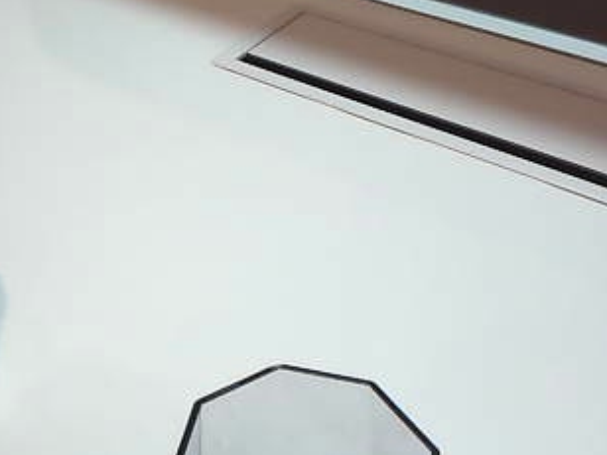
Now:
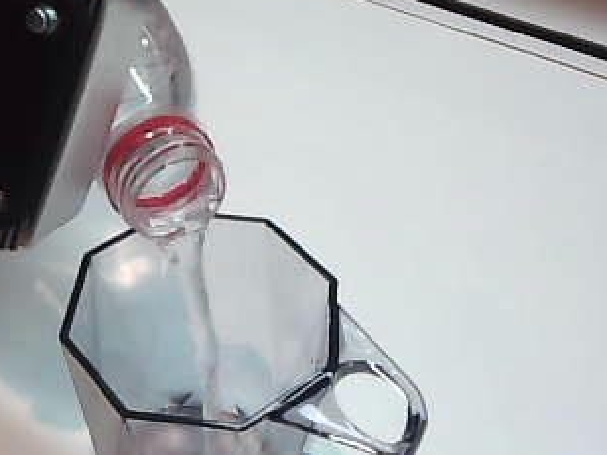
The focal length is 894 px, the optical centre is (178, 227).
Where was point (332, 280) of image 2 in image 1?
[434, 451]
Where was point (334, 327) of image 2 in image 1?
out of view
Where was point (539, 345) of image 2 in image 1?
out of view
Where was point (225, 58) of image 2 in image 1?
[327, 206]
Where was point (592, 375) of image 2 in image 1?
out of view
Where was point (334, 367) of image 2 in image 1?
out of view
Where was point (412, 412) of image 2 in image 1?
out of view
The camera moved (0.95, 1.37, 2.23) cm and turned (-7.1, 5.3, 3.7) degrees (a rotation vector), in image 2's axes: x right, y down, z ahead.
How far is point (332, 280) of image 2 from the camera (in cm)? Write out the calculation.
In image 1: (434, 451)
Lens distortion: small
With the camera's turn undone = (434, 451) rotated by (7.1, -5.3, -3.7) degrees = (352, 319)
Disparity in y = 319 - 280 = 39 px
Pixels from centre = 319 - 227 = 92 px
Depth = (focal length · move down - pixels from centre · move ahead) / disparity = (894 · 1.37 - 92 · 2.23) / 39 = (1224.78 - 205.16) / 39 = 1019.62 / 39 = 26.1 cm
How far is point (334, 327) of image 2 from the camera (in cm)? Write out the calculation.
In image 1: out of view, so can't triangulate
Depth ≈ 25.0 cm
